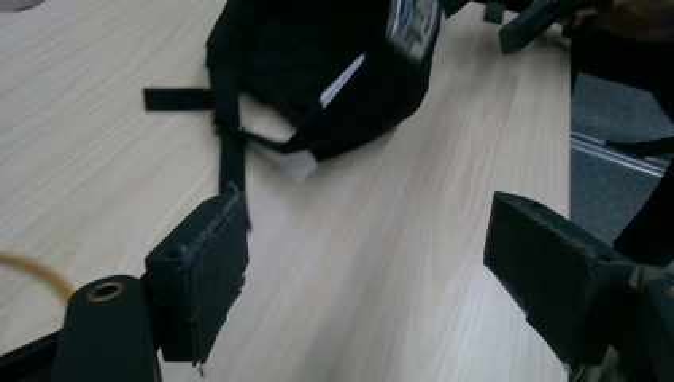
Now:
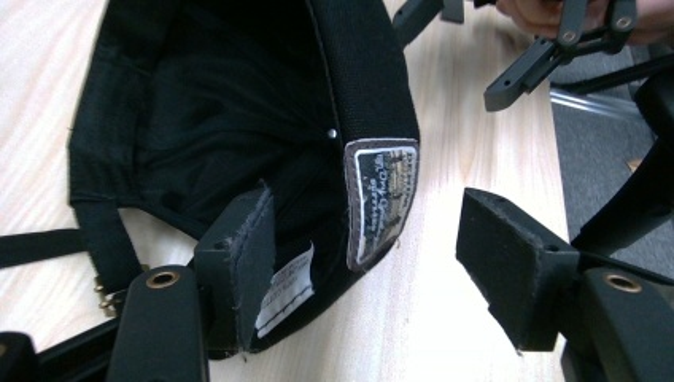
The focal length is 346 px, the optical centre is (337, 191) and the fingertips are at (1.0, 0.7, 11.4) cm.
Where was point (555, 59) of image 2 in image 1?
[556, 12]
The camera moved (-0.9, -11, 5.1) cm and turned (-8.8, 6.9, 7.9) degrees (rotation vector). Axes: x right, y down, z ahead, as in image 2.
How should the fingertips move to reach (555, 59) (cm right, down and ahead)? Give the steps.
Same point in image 1: (556, 12)
Lens distortion: small
Without the rotation = (556, 12) rotated by (8.8, -6.9, -7.9) degrees = (490, -75)
Disparity in y = -75 − 59 = -134 px
Pixels from centre = -75 − 191 = -266 px
Depth = (focal length × move down − pixels from centre × move ahead) ÷ disparity = (346 × (-11) − (-266) × 5.1) ÷ (-134) = (-3806 − (-1356.6)) ÷ (-134) = -2449.4 ÷ (-134) = 18.3 cm
Right of the camera ≈ 11.7 cm
Down from the camera ≈ -7.0 cm
From the fingertips = (right, down, depth) − fingertips = (11.7, -7.0, 18.3) − (1.0, 0.7, 11.4) = (10.7, -7.7, 6.9) cm
Would the fingertips close on that exact spot? no
